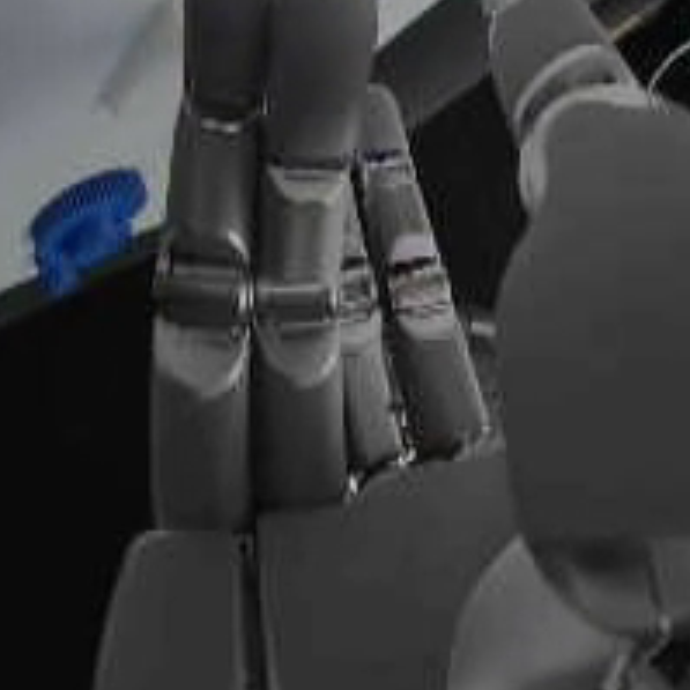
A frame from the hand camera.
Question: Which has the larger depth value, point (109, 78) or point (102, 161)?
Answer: point (102, 161)

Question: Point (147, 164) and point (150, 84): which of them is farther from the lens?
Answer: point (147, 164)

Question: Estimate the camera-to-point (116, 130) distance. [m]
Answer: 0.183

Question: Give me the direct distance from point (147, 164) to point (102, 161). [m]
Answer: 0.036

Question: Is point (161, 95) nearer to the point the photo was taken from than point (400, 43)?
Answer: yes

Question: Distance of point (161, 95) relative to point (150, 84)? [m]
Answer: 0.011

